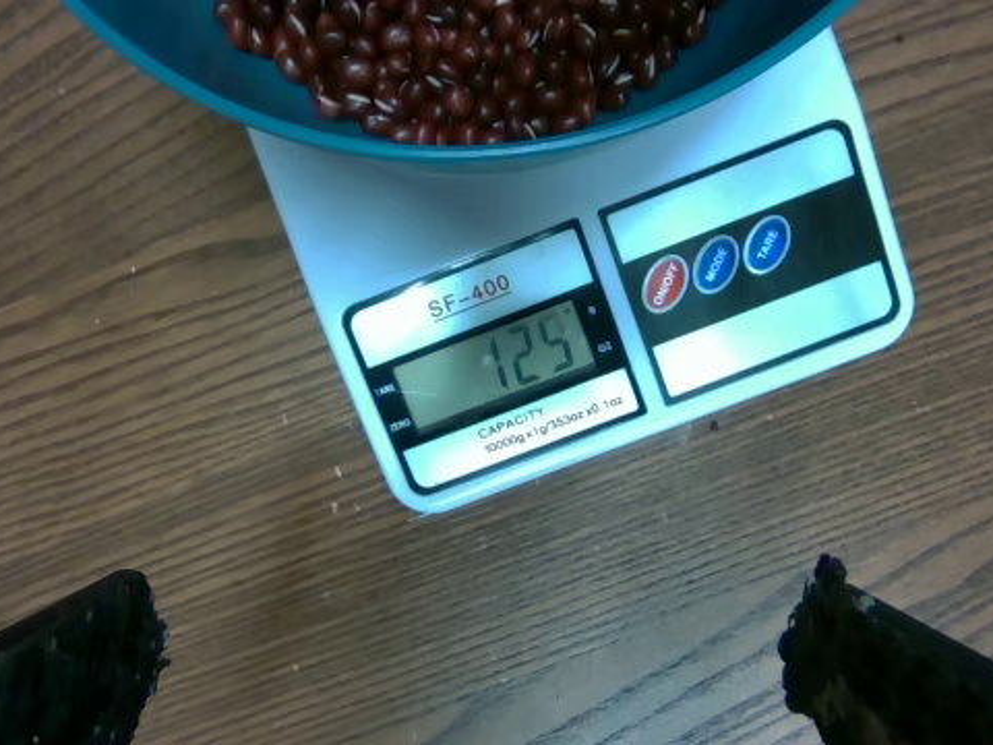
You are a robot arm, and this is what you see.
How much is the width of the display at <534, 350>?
1.8 centimeters
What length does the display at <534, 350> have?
5.1 centimeters
